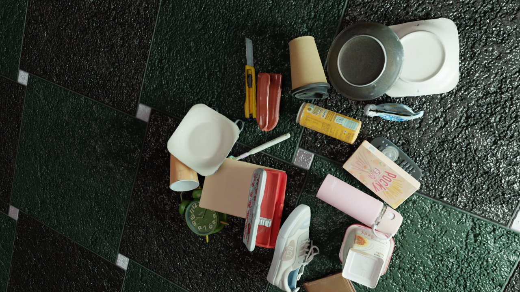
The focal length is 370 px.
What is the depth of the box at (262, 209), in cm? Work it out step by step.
Edge pixels: (264, 168), (252, 250)
Physical size across the view ~ 20.6 cm
Size in pixels = sqrt((264 - 252)**2 + (250 - 168)**2) = 83 px
Depth = focal length * physical size / size in pixels = 370 * 20.6 / 83 = 91.8 cm
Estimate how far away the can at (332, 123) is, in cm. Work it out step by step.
Edge pixels: (298, 112), (358, 133)
Physical size across the view ~ 15.3 cm
Size in pixels = sqrt((358 - 298)**2 + (133 - 112)**2) = 64 px
Depth = focal length * physical size / size in pixels = 370 * 15.3 / 64 = 88.5 cm
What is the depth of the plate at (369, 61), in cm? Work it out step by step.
Edge pixels: (365, 21), (365, 100)
Physical size across the view ~ 17.9 cm
Size in pixels = 100 - 21 = 79 px
Depth = focal length * physical size / size in pixels = 370 * 17.9 / 79 = 83.8 cm
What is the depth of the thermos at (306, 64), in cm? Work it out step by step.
Edge pixels: (308, 36), (311, 99)
Physical size across the view ~ 15.0 cm
Size in pixels = sqrt((311 - 308)**2 + (99 - 36)**2) = 63 px
Depth = focal length * physical size / size in pixels = 370 * 15.0 / 63 = 88.1 cm
